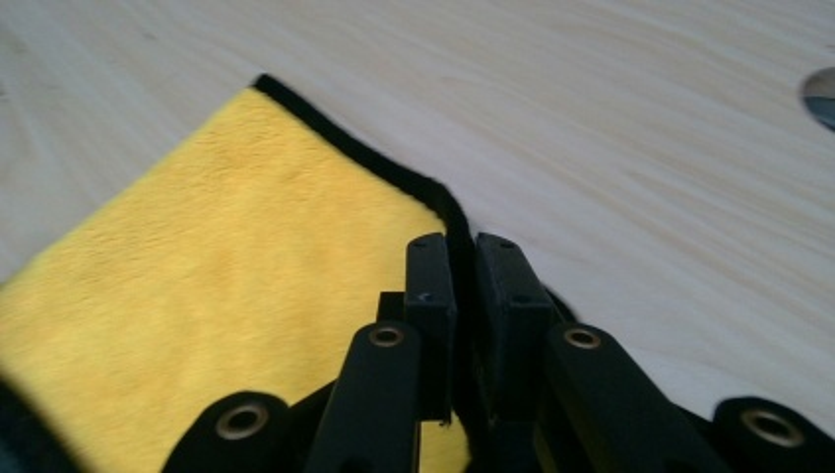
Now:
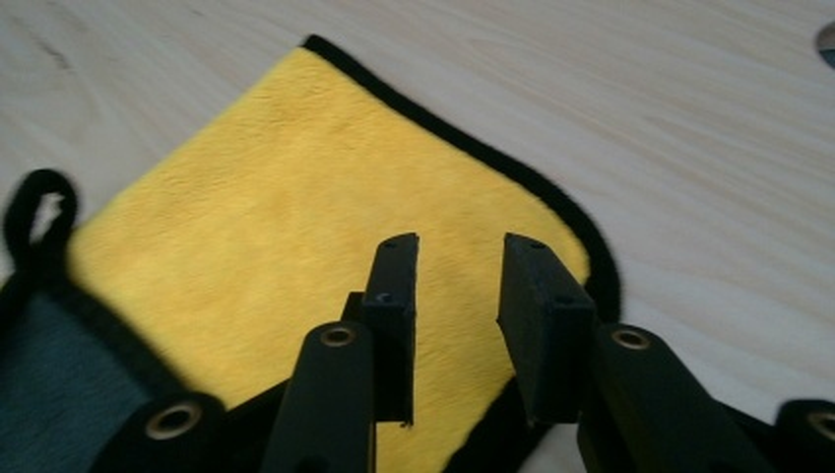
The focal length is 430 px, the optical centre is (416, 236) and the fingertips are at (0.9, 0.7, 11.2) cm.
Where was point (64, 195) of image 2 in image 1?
out of view
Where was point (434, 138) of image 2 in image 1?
[391, 189]
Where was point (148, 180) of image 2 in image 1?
[74, 238]
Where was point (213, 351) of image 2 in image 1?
[138, 449]
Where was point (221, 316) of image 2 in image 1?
[151, 404]
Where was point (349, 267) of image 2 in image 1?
[294, 345]
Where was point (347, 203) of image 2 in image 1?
[296, 267]
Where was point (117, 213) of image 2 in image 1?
[34, 277]
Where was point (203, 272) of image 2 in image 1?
[133, 349]
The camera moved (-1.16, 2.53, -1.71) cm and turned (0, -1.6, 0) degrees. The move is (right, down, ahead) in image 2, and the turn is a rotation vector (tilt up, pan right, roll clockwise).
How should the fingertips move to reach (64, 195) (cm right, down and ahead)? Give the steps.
In image 1: out of view, so can't triangulate
Estimated depth ≈ 17.2 cm
Right of the camera ≈ -14.3 cm
Down from the camera ≈ -1.6 cm
Offset = (right, down, depth) - fingertips = (-14.3, -1.6, 17.2) - (0.9, 0.7, 11.2) = (-15.2, -2.3, 6.0) cm
Would the fingertips close on that exact spot? no
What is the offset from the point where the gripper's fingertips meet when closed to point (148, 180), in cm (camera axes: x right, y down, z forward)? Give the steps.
In image 1: (74, 238)
Lens distortion: small
With the camera's turn undone = (74, 238) rotated by (0, 1.6, 0) degrees = (93, 238)
Disparity in y = 238 - 180 = 58 px
Pixels from centre = 238 - 236 = 2 px
Depth = (focal length · move down - pixels from centre · move ahead) / disparity = (430 · 2.53 - 2 · (-1.71)) / 58 = (1087.9 - (-3.42)) / 58 = 1091.32 / 58 = 18.8 cm
Right of the camera = (x - centre x) · depth / focal length = (148 - 416) · 18.8 / 430 = -11.7 cm
Down from the camera = (y - centre y) · depth / focal length = (180 - 236) · 18.8 / 430 = -2.4 cm
Offset = (right, down, depth) - fingertips = (-11.7, -2.4, 18.8) - (0.9, 0.7, 11.2) = (-12.6, -3.1, 7.6) cm
Would the fingertips close on that exact spot? no
